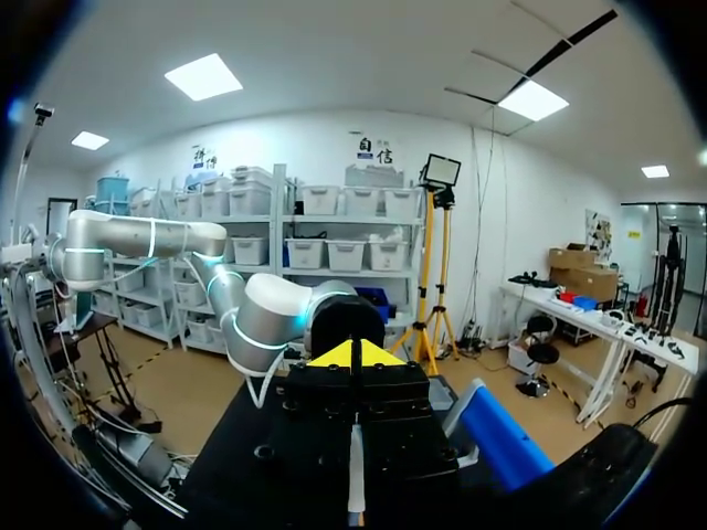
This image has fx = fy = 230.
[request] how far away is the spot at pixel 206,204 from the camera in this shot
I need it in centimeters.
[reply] 172cm
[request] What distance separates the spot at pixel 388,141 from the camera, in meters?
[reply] 2.24m
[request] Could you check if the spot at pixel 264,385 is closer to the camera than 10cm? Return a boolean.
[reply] False
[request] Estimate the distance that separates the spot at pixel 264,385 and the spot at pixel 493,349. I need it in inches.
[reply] 106in
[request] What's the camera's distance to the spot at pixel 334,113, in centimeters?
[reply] 218cm
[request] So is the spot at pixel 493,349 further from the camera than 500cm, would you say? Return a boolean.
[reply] False
